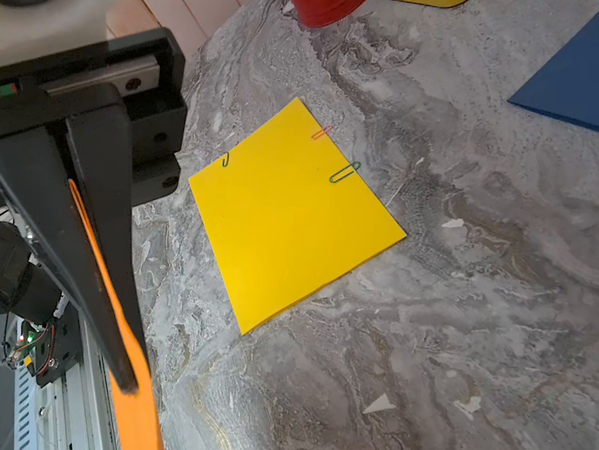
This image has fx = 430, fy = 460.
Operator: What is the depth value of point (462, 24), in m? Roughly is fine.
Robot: 0.46
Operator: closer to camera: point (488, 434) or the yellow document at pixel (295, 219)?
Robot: point (488, 434)
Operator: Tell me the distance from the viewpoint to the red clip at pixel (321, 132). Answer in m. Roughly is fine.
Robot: 0.46
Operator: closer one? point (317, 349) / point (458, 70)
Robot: point (317, 349)
